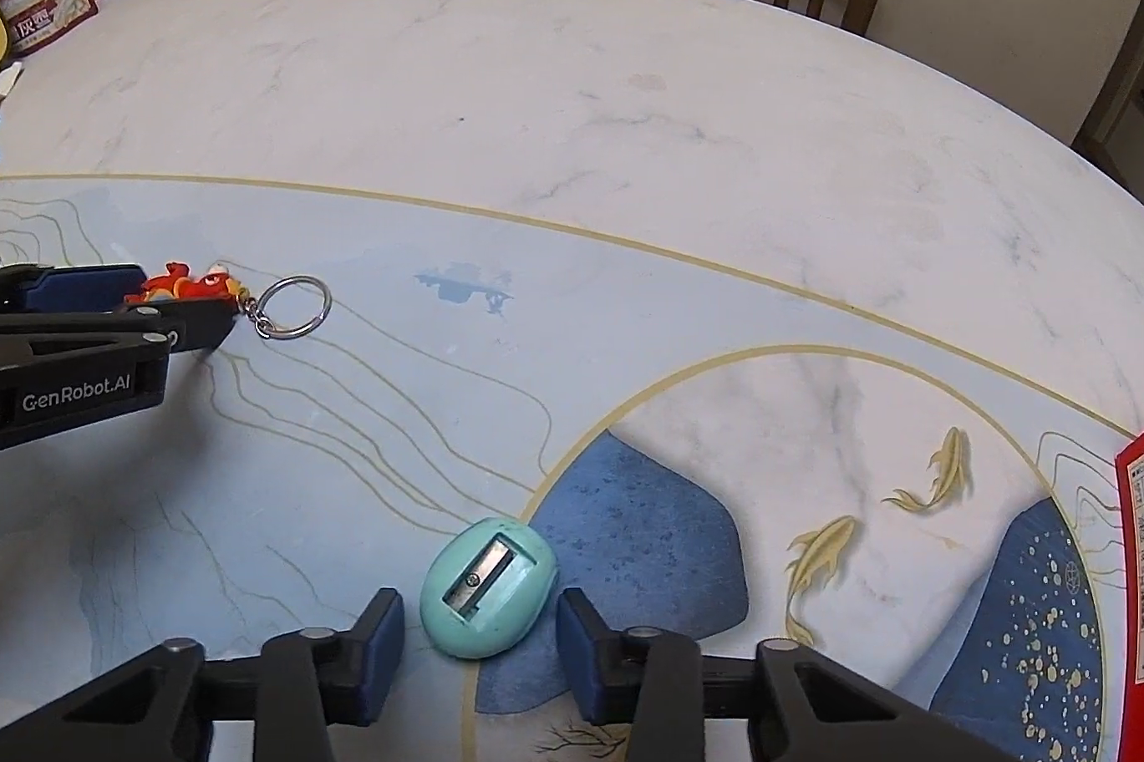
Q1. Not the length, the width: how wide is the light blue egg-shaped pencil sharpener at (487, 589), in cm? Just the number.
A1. 3.0

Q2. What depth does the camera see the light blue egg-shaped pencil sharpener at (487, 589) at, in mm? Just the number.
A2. 156

